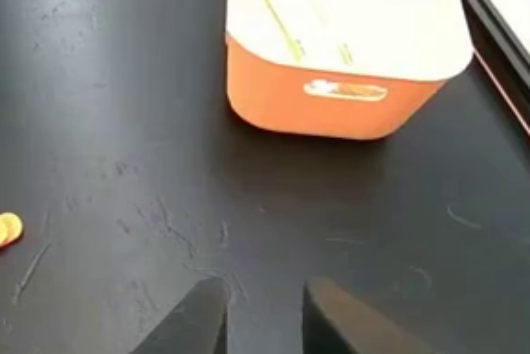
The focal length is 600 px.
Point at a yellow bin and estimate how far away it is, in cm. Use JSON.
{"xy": [345, 22], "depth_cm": 46.2}
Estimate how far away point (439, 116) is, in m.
0.44
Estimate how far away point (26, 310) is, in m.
0.33
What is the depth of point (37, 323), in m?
0.33
